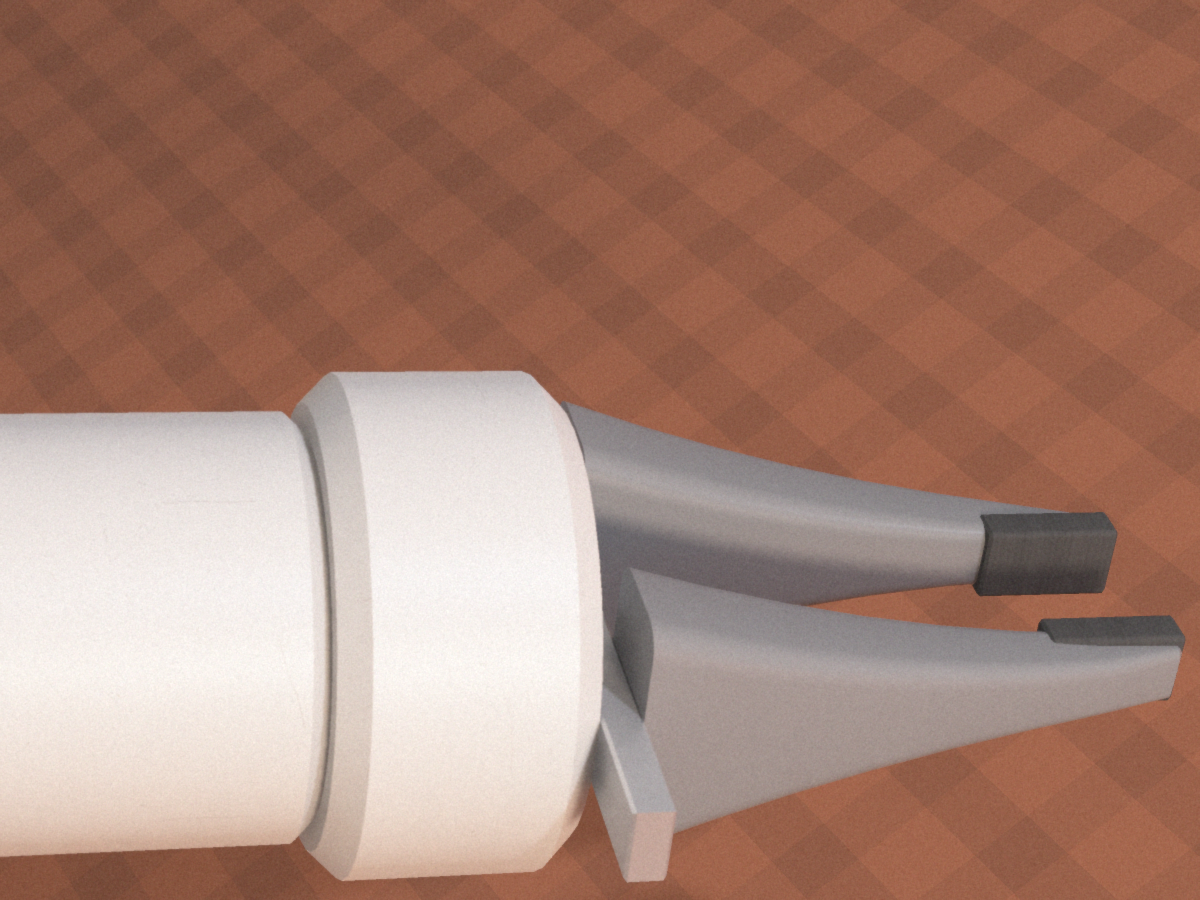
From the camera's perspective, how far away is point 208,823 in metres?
0.40

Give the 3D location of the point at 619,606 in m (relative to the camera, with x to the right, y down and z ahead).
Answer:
(0.003, 0.022, 0.416)

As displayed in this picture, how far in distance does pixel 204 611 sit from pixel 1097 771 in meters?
0.23

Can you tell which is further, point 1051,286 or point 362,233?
point 362,233

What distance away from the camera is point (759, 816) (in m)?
0.58

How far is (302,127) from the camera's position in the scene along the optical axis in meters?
0.82

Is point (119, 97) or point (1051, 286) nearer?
point (1051, 286)

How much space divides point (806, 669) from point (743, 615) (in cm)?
1.2

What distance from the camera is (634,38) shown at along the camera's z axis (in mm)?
789

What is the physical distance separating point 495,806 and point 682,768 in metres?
0.03

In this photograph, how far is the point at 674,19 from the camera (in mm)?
788

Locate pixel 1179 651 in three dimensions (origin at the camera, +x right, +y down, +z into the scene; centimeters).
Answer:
(8.6, 3.0, 43.6)

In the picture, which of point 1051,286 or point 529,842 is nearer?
point 529,842

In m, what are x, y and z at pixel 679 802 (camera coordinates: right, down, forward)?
(0.011, 0.049, 0.413)

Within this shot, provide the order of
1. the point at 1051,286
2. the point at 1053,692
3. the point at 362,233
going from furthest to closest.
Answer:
the point at 362,233
the point at 1051,286
the point at 1053,692

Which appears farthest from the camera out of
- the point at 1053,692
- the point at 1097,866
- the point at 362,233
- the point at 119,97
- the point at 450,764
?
the point at 119,97

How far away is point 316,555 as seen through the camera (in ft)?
1.30

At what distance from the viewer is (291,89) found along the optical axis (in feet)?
2.74

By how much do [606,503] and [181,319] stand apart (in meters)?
0.36

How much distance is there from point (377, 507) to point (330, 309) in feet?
1.20

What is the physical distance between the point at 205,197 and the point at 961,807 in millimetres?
336

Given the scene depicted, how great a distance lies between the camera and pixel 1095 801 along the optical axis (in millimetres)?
553

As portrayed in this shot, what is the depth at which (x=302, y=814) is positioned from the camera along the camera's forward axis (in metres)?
0.41
